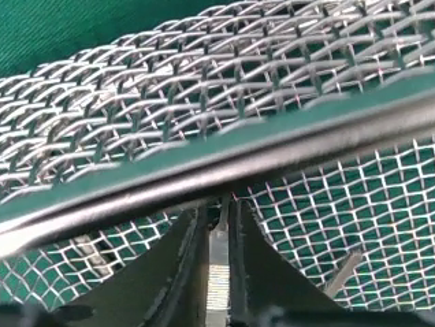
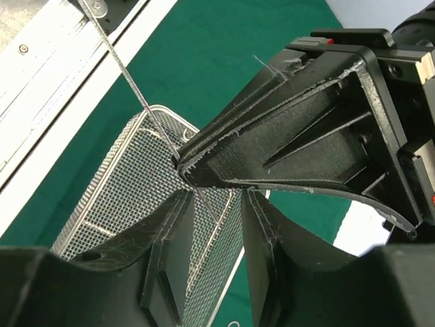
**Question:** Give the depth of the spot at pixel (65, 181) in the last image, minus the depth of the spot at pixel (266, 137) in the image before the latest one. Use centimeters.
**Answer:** 37.2 centimeters

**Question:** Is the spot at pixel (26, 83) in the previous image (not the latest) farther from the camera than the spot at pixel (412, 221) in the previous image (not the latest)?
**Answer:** no

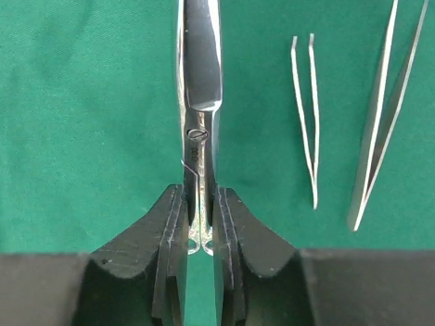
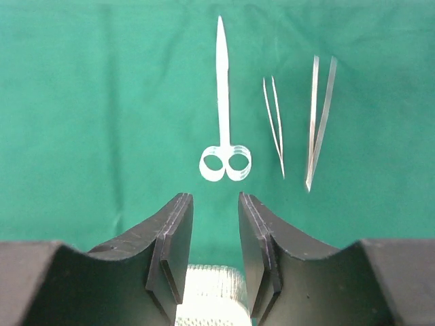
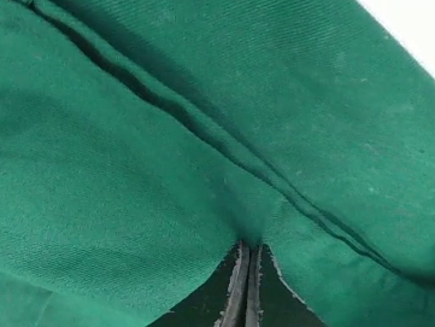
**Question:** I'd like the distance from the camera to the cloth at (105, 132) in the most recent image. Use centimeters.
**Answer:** 14.7 centimeters

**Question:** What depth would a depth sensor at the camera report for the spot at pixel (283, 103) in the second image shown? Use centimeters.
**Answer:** 13.0 centimeters

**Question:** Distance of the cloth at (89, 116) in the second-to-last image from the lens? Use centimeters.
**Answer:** 29.9 centimeters

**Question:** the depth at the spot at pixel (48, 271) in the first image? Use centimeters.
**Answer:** 16.4 centimeters

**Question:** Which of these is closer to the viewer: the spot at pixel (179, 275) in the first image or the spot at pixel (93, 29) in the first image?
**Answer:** the spot at pixel (179, 275) in the first image

